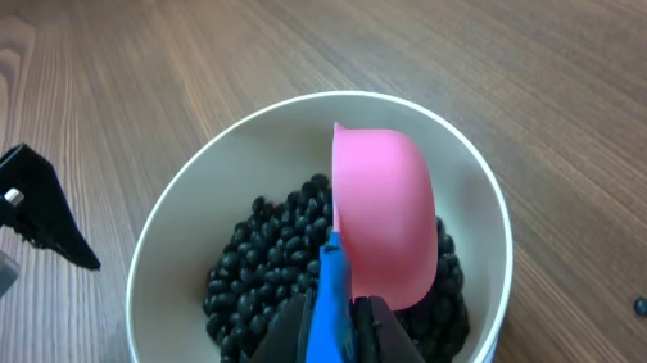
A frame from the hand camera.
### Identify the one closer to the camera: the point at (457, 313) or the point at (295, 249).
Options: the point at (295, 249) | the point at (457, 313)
the point at (457, 313)

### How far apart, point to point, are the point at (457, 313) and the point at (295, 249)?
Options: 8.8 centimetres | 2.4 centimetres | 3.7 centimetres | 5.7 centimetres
8.8 centimetres

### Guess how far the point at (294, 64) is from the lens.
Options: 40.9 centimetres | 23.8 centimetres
40.9 centimetres

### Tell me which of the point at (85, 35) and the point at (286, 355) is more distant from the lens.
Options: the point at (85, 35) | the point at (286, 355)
the point at (85, 35)

